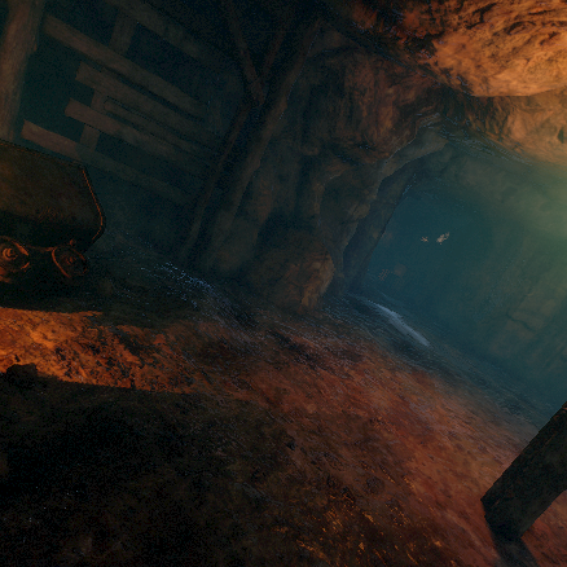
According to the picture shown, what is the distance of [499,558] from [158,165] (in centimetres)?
762

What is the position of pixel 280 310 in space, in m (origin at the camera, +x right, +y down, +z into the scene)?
(-0.08, 0.54, 7.89)

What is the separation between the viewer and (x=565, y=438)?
406cm

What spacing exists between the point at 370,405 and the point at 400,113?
579cm

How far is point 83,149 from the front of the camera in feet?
20.4

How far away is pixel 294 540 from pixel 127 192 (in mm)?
6770

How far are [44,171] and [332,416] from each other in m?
3.98

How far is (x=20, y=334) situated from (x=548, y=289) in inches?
596

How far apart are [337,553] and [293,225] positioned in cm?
751

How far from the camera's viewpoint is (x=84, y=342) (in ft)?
12.0

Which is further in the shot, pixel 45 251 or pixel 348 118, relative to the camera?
pixel 348 118

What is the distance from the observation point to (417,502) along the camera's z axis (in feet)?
13.0

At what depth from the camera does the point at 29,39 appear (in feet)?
17.5

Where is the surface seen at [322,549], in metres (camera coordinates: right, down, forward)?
(0.27, 1.86, 2.73)

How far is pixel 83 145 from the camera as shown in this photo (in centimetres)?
620

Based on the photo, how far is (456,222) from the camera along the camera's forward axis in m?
23.3

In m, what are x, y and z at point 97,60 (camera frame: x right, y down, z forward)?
(-2.58, -3.04, 5.91)

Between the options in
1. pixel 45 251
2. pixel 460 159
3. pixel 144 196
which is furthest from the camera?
pixel 460 159

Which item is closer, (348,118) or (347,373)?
(347,373)

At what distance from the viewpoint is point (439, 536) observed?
3643 mm

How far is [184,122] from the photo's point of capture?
6682mm

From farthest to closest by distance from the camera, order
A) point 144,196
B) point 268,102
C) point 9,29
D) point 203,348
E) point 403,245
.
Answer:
point 403,245 > point 144,196 > point 268,102 > point 9,29 > point 203,348
